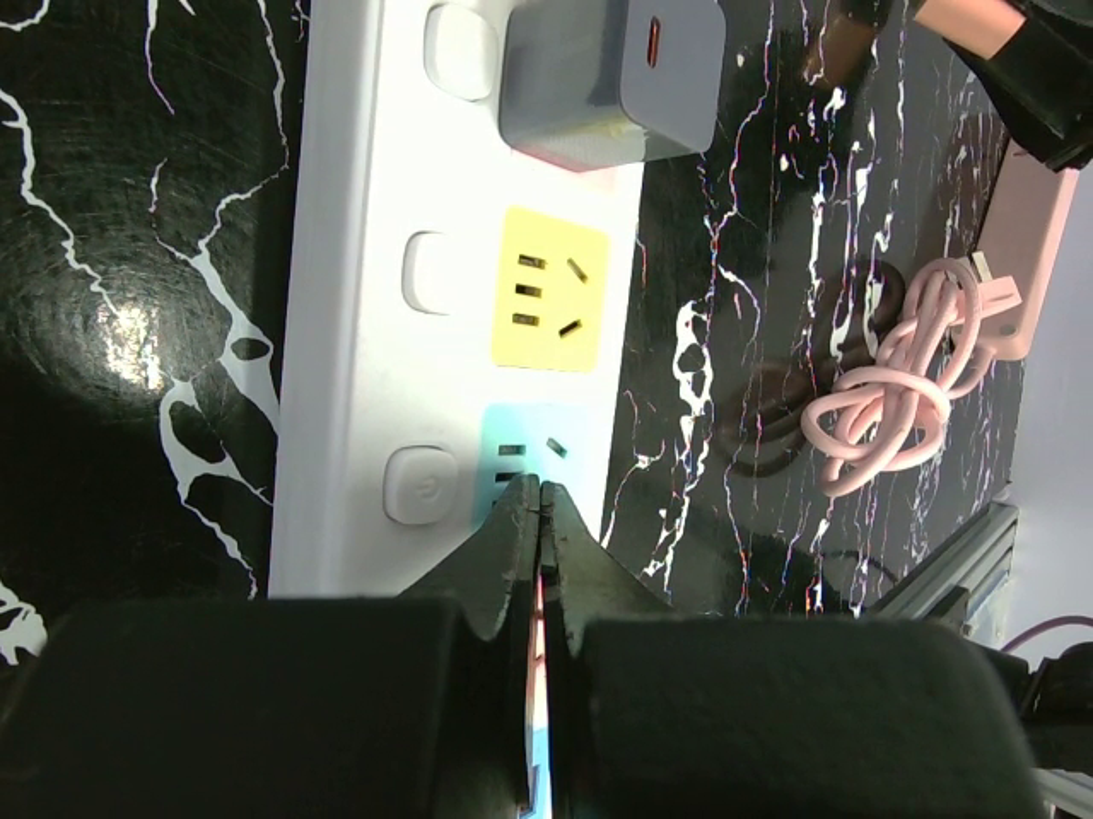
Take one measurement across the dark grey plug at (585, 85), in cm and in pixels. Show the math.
Physical size ≈ 4.2 cm
Endpoints: (502, 85), (719, 85)
Apparent size = 719 − 502 = 217 px
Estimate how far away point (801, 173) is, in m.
0.284
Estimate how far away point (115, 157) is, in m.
0.115
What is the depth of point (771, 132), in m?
0.262
